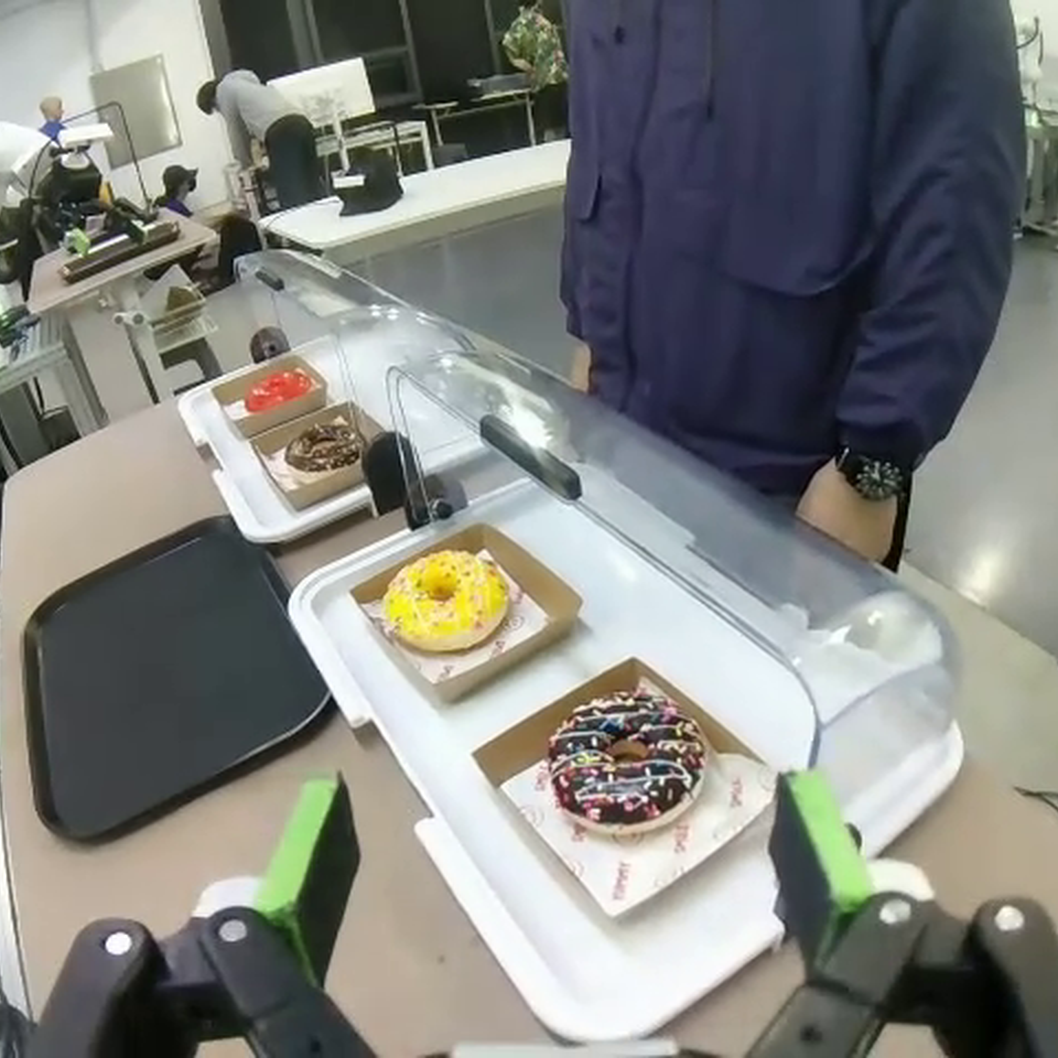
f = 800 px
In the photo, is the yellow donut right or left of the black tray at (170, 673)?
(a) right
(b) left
a

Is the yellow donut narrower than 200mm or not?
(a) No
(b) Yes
b

